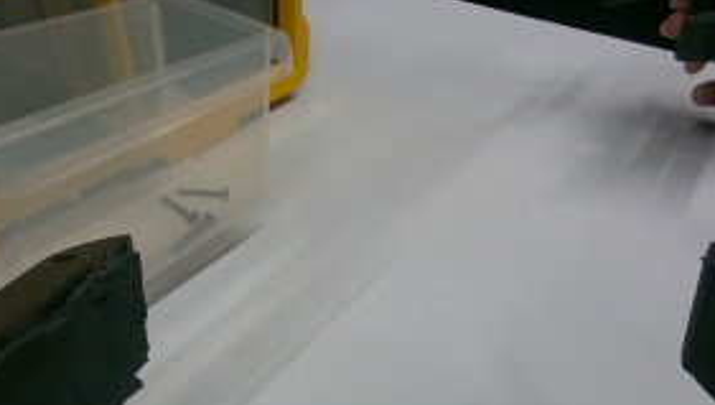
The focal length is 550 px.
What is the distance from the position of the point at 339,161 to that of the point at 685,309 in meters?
0.20

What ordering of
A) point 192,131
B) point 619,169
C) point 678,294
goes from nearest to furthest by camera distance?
1. point 192,131
2. point 678,294
3. point 619,169

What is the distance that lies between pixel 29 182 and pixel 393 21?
46.0 cm

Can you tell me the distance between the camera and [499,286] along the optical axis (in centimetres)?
26.1

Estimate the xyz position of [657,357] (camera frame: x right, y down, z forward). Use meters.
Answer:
(0.130, 0.067, 0.232)

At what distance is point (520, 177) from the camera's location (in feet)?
1.12

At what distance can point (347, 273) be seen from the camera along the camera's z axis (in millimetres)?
258

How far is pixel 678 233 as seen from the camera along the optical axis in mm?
305

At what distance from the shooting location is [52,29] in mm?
211

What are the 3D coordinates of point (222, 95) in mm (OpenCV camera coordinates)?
(-46, -37, 194)

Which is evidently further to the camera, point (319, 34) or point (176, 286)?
point (319, 34)

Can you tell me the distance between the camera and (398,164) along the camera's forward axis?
34.2 cm

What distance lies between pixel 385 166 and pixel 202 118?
15.4 cm

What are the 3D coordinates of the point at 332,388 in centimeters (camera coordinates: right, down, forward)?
(-1.0, 7.1, 20.7)

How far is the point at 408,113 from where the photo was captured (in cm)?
39.9

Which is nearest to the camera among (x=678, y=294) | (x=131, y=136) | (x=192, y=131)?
(x=131, y=136)

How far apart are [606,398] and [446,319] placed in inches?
2.79

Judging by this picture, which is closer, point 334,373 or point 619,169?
point 334,373

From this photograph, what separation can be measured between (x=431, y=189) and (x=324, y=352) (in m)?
0.14

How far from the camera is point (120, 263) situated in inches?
3.19

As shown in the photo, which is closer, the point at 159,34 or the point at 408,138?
the point at 159,34

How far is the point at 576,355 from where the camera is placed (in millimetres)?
231

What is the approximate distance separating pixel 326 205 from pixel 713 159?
27.4 cm
